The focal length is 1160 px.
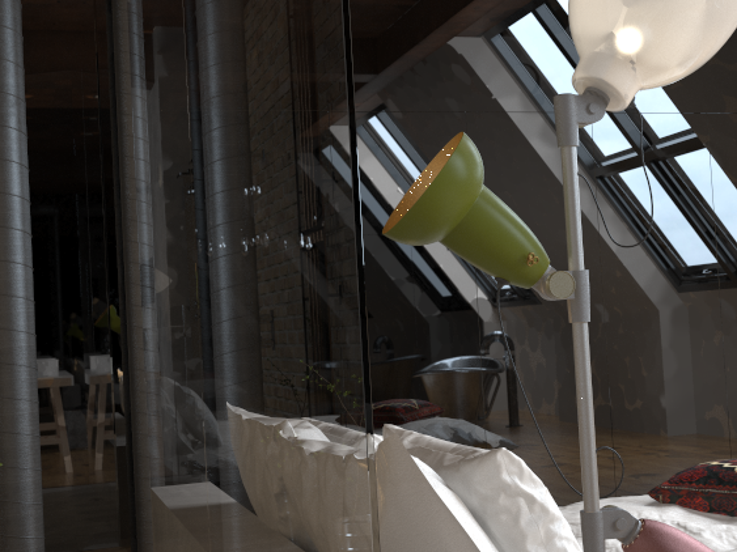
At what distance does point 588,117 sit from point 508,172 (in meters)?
3.89

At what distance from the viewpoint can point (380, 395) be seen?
17.3 feet

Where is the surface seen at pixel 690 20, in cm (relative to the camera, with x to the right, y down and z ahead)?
(45, -36, 161)

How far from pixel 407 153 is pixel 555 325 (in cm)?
109

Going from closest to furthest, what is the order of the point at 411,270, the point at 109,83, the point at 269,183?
the point at 269,183
the point at 109,83
the point at 411,270

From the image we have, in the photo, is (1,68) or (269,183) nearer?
(269,183)

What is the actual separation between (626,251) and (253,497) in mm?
3838

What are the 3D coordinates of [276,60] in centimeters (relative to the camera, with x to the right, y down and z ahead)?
(-14, -34, 182)

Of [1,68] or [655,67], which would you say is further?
[1,68]

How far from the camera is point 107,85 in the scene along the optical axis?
503 centimetres

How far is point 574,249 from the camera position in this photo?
165 centimetres

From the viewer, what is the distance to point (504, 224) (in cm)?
159

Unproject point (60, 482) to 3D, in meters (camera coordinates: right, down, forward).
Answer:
(-1.27, 0.85, 4.89)

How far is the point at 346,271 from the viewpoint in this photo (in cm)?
148

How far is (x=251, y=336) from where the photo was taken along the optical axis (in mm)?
2124

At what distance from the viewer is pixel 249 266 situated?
2.12 m

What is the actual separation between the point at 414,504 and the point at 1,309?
3.01m

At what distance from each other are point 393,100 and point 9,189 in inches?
69.3

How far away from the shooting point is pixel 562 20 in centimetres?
566

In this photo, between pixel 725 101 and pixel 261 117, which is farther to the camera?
pixel 725 101

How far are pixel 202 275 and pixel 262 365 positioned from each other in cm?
70

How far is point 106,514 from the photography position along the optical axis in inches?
194

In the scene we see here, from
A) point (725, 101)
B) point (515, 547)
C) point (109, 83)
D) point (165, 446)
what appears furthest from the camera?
point (725, 101)
